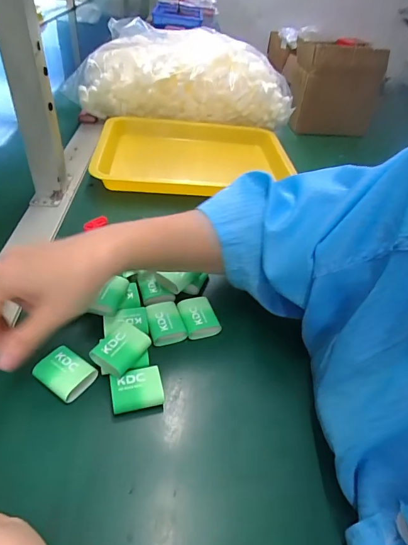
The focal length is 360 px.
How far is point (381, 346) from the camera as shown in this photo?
0.828 feet

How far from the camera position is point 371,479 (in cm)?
24.2

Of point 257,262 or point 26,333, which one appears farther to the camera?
point 257,262

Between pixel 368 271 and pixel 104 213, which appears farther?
pixel 104 213

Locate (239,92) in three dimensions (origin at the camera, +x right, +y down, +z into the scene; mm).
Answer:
(69, -352, 701)

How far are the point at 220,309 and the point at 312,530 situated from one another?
0.212 meters

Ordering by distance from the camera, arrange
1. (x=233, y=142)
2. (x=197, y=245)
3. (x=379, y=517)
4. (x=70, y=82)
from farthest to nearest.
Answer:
(x=233, y=142) > (x=70, y=82) > (x=197, y=245) > (x=379, y=517)

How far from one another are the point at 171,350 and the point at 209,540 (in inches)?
6.09

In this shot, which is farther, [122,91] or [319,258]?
[122,91]

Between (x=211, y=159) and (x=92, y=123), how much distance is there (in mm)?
260

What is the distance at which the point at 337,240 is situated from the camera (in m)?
0.279

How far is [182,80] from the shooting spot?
0.691m

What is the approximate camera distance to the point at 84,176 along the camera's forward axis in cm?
55.0

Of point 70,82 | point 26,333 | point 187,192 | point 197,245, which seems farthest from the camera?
point 70,82

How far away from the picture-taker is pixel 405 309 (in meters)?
0.239

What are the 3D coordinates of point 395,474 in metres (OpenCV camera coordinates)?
(0.126, 0.133, 0.235)

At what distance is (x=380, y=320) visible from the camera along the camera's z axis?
0.831 ft

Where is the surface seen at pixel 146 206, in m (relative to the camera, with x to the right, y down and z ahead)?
(-0.093, -0.106, 0.578)

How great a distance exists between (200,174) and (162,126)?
5.50 inches

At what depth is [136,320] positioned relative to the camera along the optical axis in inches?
13.73

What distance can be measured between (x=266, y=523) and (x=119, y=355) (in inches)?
6.55

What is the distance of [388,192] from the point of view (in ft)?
0.829

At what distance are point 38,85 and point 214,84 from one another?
37.9 centimetres
